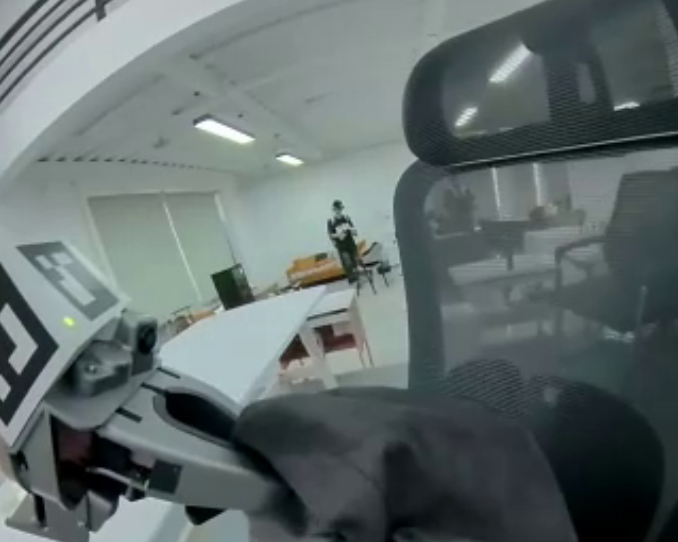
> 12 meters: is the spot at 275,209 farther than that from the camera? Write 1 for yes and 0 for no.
0
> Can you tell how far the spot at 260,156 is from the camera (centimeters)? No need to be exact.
581 centimeters
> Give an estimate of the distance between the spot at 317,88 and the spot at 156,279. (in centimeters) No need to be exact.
312 centimeters
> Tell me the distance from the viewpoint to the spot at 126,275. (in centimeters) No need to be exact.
379 centimeters
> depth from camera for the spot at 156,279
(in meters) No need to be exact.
4.27 meters
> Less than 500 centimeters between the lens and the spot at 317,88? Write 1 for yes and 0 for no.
1
